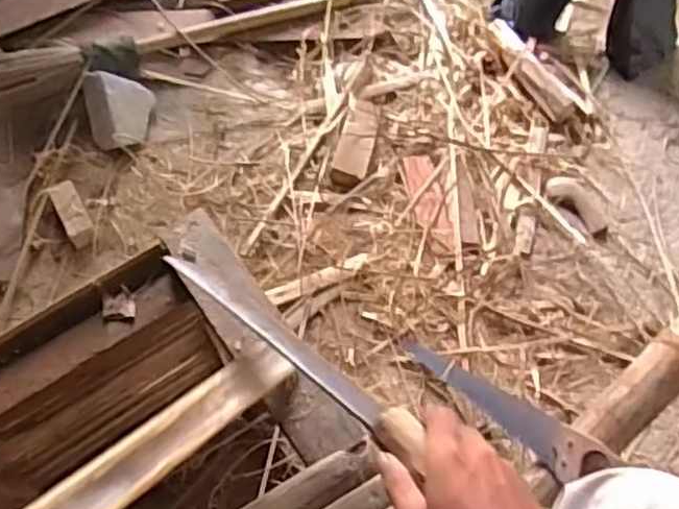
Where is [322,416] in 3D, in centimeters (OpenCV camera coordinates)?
(-1.5, 14.1, 61.3)

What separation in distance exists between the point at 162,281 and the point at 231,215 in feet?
1.801

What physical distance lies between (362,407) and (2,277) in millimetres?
886

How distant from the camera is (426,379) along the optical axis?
1.118m

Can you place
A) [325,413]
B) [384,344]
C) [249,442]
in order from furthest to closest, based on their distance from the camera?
[384,344] > [249,442] > [325,413]

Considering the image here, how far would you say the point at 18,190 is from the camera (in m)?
1.253

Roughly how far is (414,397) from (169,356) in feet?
1.293

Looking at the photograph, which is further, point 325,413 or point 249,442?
point 249,442

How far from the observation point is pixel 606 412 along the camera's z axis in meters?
0.956

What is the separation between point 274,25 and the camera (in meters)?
1.441

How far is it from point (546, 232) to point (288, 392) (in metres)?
0.782

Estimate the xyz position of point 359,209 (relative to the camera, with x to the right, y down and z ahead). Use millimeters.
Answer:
(33, -75, 1264)

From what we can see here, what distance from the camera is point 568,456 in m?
0.931

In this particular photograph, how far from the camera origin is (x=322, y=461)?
0.585 meters

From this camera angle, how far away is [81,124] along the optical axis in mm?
1316

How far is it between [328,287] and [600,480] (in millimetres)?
641

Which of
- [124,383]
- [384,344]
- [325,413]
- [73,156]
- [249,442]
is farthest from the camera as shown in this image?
[73,156]

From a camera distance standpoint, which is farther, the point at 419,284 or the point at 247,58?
the point at 247,58

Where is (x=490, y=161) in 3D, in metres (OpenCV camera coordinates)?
(0.269, -0.163, 1.325)

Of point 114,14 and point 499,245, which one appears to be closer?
point 499,245

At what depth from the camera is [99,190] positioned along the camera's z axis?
126.4 centimetres

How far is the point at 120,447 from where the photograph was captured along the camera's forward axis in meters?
0.479

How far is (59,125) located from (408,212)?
0.635m
